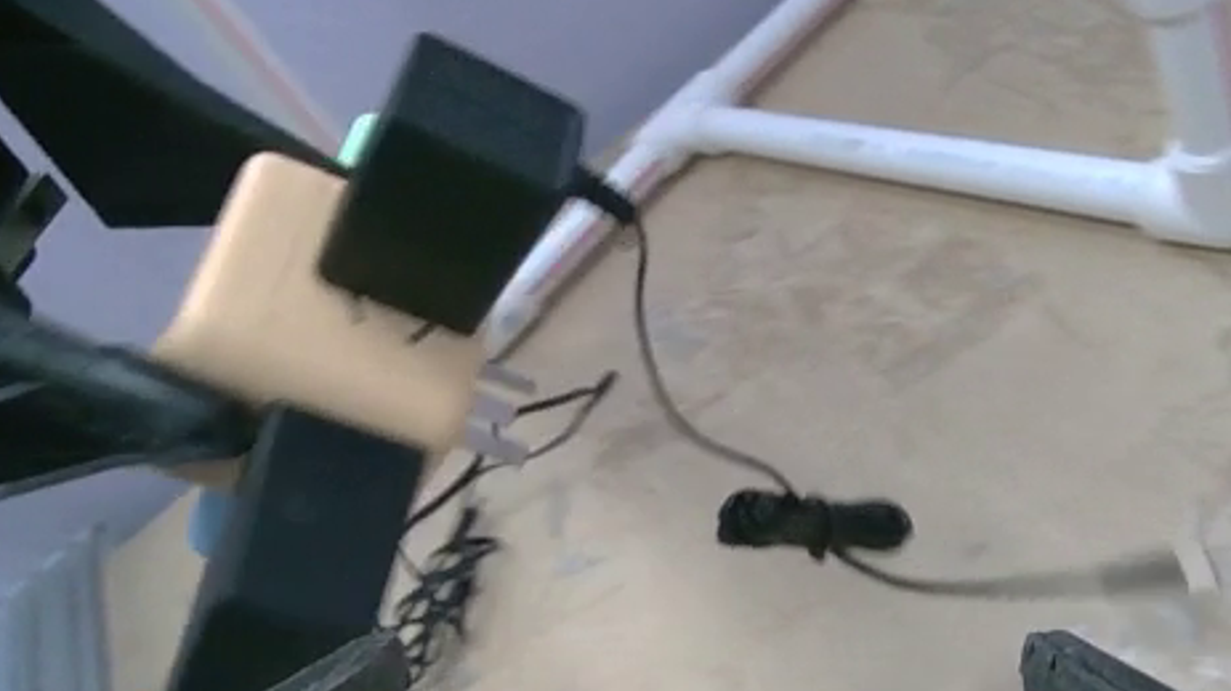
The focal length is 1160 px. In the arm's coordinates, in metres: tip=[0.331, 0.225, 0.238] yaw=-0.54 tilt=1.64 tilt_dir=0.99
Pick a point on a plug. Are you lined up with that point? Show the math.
Plug: at (447, 184)
Going straight down, the gripper lands: below the image
Error right in the image ≈ -0.038 m
Error up in the image ≈ 0.093 m
Image right, in the arm's axes = (cos(yaw), sin(yaw)) = (cos(-0.54), sin(-0.54)) = (0.858, -0.514)
Image up, in the arm's axes = (-sin(yaw), cos(yaw)) = (0.514, 0.858)
Move = error right * image right + error up * image up = -0.038 * (0.858, -0.514) + 0.093 * (0.514, 0.858) = (0.015, 0.099) m
New position = tip + move = (0.331, 0.225) + (0.015, 0.099) = (0.346, 0.324) m
Length of the move = sqrt(0.015^2 + 0.099^2) = 0.100 m
Lined up (within 0.02 m)? 0.100 >= 0.02, so no
